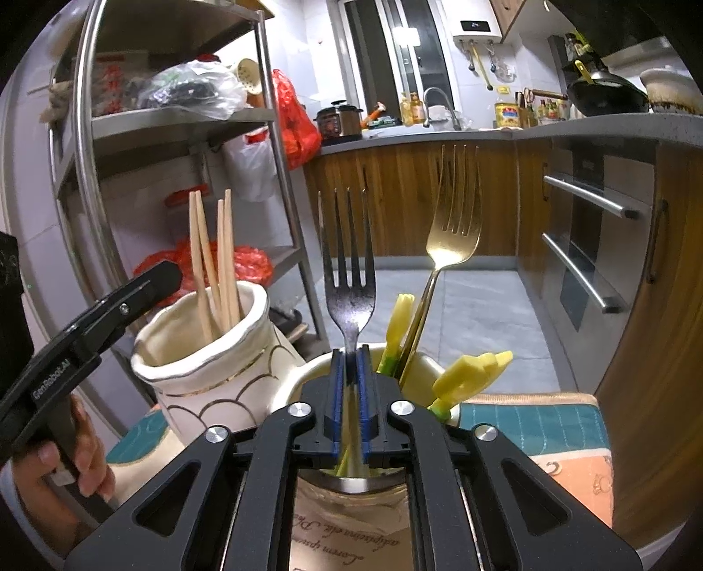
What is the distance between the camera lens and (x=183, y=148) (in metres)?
0.687

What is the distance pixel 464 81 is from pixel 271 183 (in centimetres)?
153.6

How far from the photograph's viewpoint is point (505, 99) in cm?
118.1

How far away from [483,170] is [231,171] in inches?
46.08

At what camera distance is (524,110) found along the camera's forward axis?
112.9 cm

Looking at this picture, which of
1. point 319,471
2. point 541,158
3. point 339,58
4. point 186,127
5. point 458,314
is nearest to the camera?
point 319,471

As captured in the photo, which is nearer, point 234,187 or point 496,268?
point 234,187

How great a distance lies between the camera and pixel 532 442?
14.1 cm

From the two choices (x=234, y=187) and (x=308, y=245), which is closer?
(x=234, y=187)

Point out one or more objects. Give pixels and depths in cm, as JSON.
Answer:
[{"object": "gold fork", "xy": [453, 229], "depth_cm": 12.3}, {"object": "dark fork", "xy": [351, 301], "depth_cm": 13.2}, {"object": "lettered jar", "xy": [352, 523], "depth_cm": 8.6}]

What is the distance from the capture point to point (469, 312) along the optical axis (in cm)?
114.0

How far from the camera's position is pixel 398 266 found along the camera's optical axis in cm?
160.2

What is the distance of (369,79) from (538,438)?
2288 mm

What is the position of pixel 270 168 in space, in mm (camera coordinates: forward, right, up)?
(935, -315, 473)

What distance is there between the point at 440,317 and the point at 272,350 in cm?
111.6

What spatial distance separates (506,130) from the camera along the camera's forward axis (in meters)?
1.001

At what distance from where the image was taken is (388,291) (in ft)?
4.683

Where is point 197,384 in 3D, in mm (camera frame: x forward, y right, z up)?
(92, -62, -38)
